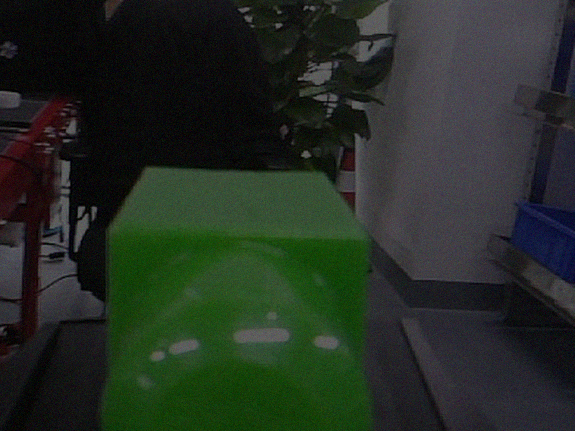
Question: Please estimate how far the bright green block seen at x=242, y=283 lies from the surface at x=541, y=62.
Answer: about 2.78 m

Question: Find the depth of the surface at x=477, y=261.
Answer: about 2.85 m

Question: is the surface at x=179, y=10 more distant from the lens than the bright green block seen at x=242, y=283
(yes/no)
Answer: yes

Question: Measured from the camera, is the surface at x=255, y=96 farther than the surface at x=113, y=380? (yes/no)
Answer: yes

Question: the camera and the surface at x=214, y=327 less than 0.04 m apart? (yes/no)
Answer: no

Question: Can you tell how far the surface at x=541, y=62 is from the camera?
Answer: about 2.65 m

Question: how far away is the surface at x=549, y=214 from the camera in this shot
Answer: about 2.60 m

